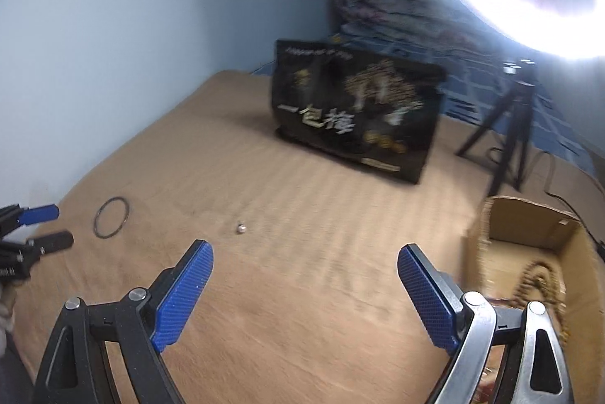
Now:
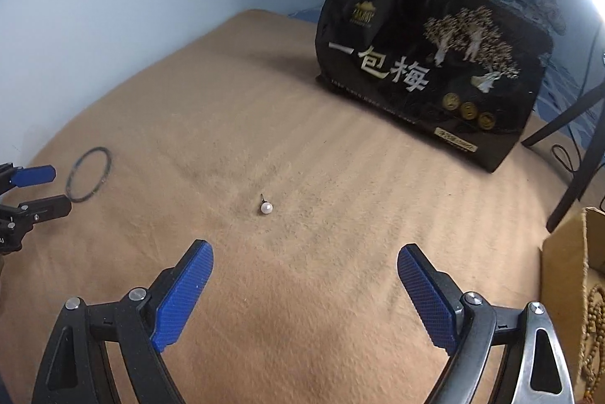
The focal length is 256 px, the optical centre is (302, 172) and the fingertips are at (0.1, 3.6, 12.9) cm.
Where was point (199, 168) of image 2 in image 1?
[195, 207]
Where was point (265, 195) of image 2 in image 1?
[241, 221]
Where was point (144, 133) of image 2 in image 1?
[150, 184]
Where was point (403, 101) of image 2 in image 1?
[337, 141]
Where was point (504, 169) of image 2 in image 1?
[429, 179]
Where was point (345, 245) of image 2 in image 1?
[295, 248]
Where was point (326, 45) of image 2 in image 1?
[277, 107]
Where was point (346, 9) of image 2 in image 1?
[289, 77]
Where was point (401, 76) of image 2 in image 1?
[332, 124]
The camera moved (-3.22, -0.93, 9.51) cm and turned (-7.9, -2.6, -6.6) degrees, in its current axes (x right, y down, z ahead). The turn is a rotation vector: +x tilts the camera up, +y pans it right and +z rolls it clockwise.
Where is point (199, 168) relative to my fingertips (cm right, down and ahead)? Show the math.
Same point in image 1: (195, 207)
Lens distortion: small
With the camera's turn undone = (195, 207) rotated by (7.9, 2.6, 6.6) degrees = (208, 160)
Parallax in x = 208 − 199 = 9 px, too small to triangulate
Depth ≈ 21.1 cm
Right of the camera ≈ -9.0 cm
Down from the camera ≈ -0.3 cm
From the fingertips = (right, down, depth) − fingertips = (-9.0, -0.3, 21.1) − (0.1, 3.6, 12.9) = (-9.1, -3.9, 8.2) cm
Between the fingers? no
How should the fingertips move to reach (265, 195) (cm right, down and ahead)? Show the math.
Same point in image 1: (241, 221)
Lens distortion: too large to triangulate
Depth ≈ 19.5 cm
Right of the camera = (x − centre x) × depth ÷ focal length = (265 − 302) × 19.5 ÷ 256 = -2.8 cm
Down from the camera = (y − centre y) × depth ÷ focal length = (195 − 172) × 19.5 ÷ 256 = 1.8 cm
From the fingertips = (right, down, depth) − fingertips = (-2.8, 1.8, 19.5) − (0.1, 3.6, 12.9) = (-2.9, -1.8, 6.6) cm
Between the fingers? no
